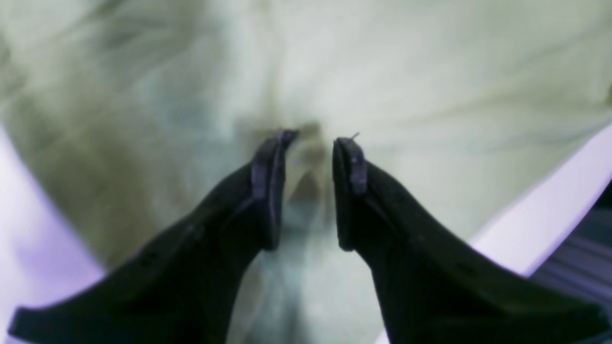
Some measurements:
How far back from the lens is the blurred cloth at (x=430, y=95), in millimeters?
Roughly 161mm.
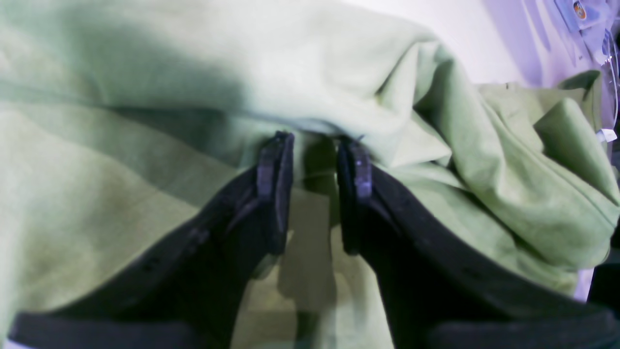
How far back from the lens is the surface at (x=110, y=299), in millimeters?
Roughly 50mm.
